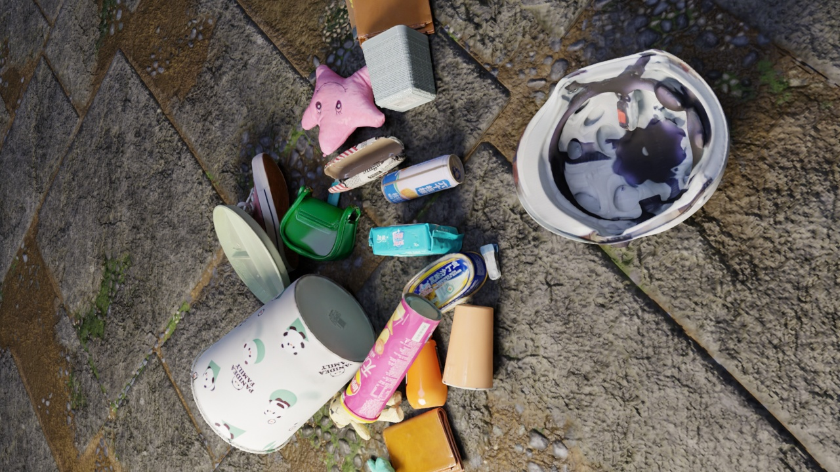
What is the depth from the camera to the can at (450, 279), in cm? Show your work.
Edges: (405, 293), (476, 252)
Actual span parallel to the image plane ≈ 13.2 cm
Span in pixels = √((476 − 405)² + (293 − 252)²) = 82 px
Focal length ≈ 600 px
Distance from the camera = focal length × actual span / span in pixels = 600 × 13.2 / 82 = 96.6 cm
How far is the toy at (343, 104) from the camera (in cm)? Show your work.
Edges: (325, 64), (325, 155)
Actual span parallel to the image plane ≈ 16.4 cm
Span in pixels = 155 − 64 = 91 px
Distance from the camera = focal length × actual span / span in pixels = 600 × 16.4 / 91 = 108.1 cm
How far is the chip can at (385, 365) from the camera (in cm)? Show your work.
Edges: (427, 299), (354, 417)
Actual span parallel to the image plane ≈ 21.9 cm
Span in pixels = √((427 − 354)² + (417 − 299)²) = 139 px
Distance from the camera = focal length × actual span / span in pixels = 600 × 21.9 / 139 = 94.5 cm
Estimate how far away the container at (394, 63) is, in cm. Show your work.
Edges: (392, 26), (412, 108)
Actual span parallel to the image plane ≈ 14.1 cm
Span in pixels = √((412 − 392)² + (108 − 26)²) = 84 px
Distance from the camera = focal length × actual span / span in pixels = 600 × 14.1 / 84 = 100.7 cm
